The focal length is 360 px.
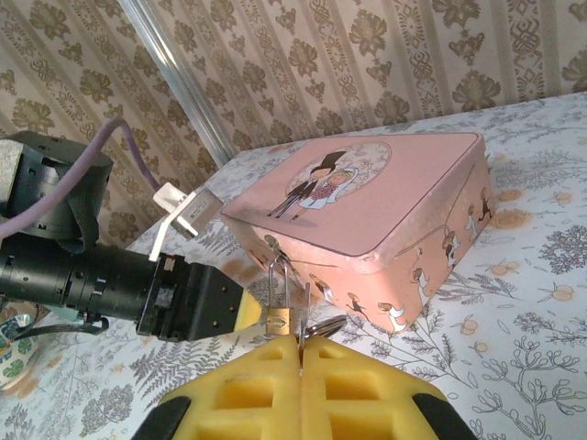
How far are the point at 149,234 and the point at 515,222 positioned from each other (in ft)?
2.141

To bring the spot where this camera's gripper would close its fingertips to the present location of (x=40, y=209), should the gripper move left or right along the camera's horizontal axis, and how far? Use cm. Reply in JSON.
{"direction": "left", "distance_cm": 15.4}

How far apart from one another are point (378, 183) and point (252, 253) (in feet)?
0.585

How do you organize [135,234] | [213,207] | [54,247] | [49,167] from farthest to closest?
[135,234] > [213,207] > [54,247] > [49,167]

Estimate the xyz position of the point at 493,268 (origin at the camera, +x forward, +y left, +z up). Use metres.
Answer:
(0.300, -0.167, -0.041)

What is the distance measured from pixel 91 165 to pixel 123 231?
24.61 inches

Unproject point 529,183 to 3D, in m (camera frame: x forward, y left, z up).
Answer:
(0.363, -0.239, 0.037)

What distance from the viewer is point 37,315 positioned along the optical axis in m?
0.642

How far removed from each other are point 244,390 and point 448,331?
0.241m

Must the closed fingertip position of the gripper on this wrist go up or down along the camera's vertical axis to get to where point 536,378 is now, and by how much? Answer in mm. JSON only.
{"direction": "down", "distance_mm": 63}

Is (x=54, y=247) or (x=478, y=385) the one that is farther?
(x=54, y=247)

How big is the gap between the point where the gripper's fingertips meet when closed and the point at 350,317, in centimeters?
24.2

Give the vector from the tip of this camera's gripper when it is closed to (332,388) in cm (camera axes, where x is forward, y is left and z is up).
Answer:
(-2.1, -0.6, 0.1)

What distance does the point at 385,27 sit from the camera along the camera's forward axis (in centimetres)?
55.8

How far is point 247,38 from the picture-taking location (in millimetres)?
719

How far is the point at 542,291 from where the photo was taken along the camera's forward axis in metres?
0.264

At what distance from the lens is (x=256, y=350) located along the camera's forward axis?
83mm

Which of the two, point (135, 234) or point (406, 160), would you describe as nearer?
point (406, 160)

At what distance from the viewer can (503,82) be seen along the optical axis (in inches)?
20.24

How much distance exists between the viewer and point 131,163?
0.818 metres

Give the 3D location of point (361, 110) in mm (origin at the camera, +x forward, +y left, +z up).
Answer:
(676, -124, 207)

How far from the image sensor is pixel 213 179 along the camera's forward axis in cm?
84.7

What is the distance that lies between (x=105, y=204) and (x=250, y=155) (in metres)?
0.346

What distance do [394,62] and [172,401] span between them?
625 millimetres

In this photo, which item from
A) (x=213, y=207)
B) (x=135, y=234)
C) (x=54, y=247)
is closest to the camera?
(x=54, y=247)

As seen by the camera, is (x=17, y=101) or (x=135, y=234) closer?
(x=17, y=101)

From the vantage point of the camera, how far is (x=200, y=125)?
92.5 centimetres
